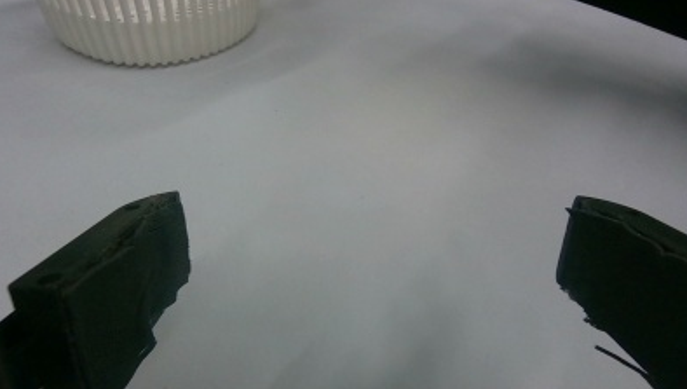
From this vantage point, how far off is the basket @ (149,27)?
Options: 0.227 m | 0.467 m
0.227 m
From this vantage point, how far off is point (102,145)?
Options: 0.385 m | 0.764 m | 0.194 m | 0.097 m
0.194 m
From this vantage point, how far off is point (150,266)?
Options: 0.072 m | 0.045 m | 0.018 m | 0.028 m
0.072 m
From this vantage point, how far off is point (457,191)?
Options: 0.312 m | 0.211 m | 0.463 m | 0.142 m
0.211 m
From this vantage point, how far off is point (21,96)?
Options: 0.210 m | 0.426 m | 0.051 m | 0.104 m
0.210 m
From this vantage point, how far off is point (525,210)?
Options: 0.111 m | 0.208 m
0.208 m
